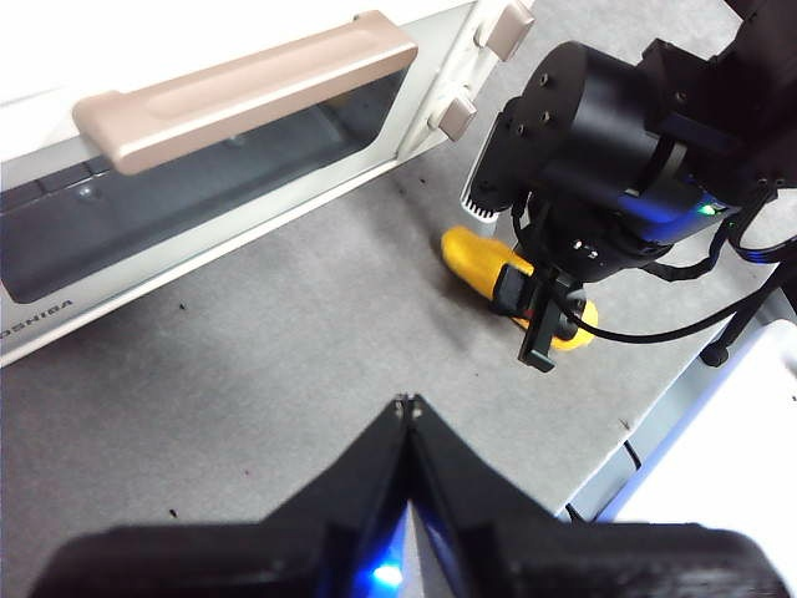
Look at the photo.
How far off is the beige bar handle at (145, 127) from the hand's fingertips? (Unit: m) Round it. Reply in plain English.
Distance from the fingertips to the beige bar handle at (145, 127): 0.13 m.
